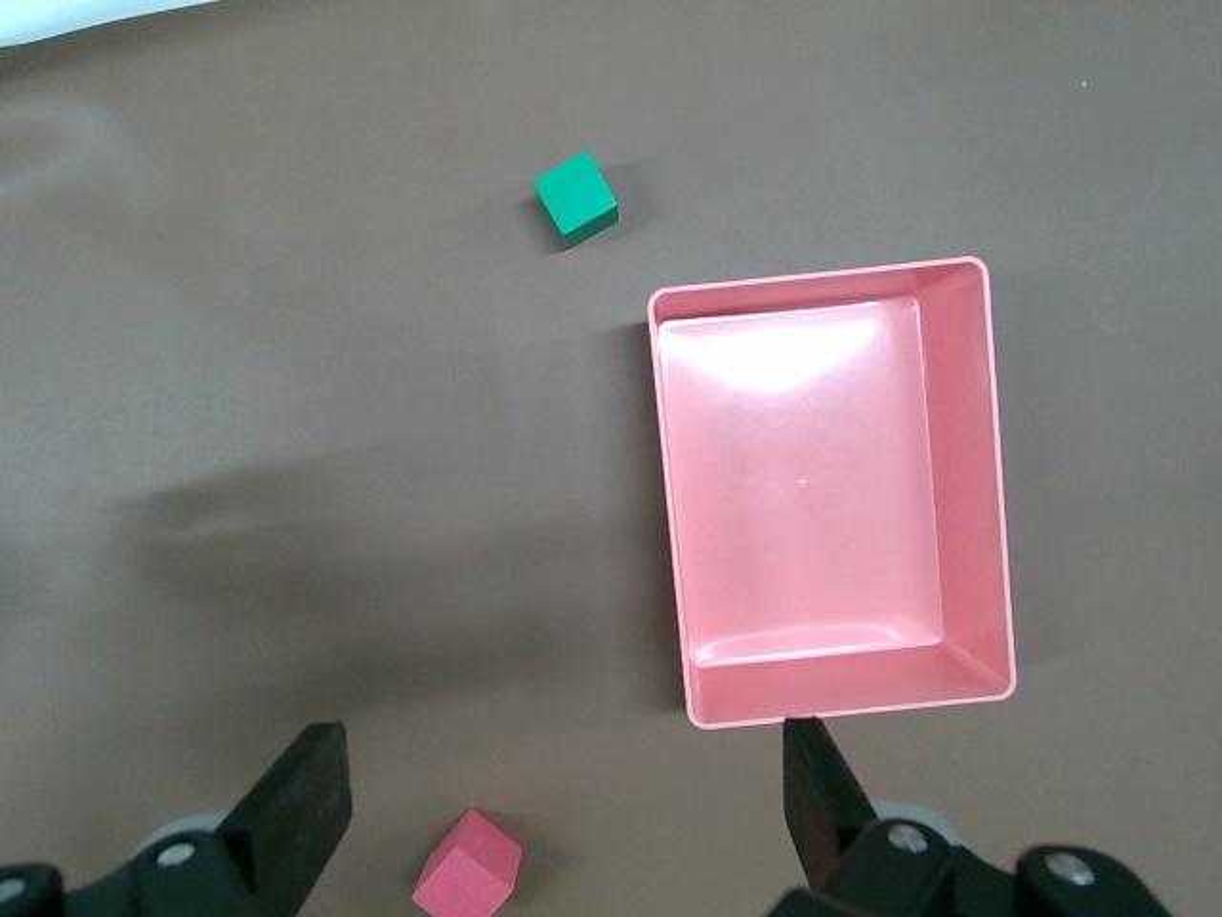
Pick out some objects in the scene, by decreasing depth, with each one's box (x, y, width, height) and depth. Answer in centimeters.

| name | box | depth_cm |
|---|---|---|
| pink plastic bin | [649, 258, 367, 470] | 62.0 |
| pink cube | [412, 810, 109, 107] | 59.1 |
| green cube | [535, 151, 84, 95] | 56.7 |

